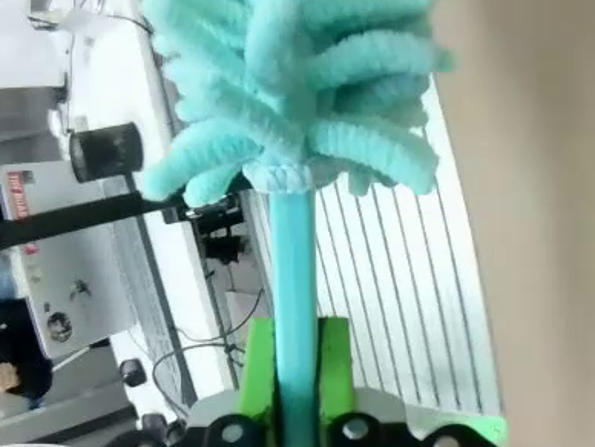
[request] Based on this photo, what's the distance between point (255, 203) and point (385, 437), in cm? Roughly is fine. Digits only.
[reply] 69
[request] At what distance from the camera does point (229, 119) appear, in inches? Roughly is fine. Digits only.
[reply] 4
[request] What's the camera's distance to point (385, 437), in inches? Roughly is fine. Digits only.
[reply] 4
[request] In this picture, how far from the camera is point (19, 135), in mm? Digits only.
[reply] 2242
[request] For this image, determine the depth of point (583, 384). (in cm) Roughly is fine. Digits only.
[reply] 29
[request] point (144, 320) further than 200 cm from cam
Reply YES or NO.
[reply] NO
